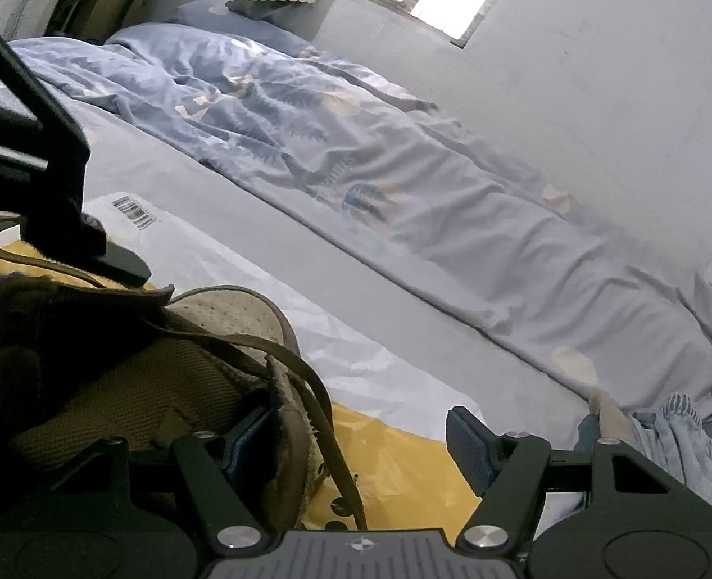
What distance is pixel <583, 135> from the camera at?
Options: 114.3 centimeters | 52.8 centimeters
114.3 centimeters
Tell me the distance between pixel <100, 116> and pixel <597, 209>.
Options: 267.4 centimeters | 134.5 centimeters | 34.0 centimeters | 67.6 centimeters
134.5 centimeters
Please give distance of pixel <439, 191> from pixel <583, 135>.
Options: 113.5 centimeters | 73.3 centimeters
73.3 centimeters
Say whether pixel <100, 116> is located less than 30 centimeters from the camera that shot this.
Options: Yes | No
No
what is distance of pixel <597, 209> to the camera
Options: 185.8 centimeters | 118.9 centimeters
118.9 centimeters
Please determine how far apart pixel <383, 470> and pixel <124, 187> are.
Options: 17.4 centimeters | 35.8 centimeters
35.8 centimeters
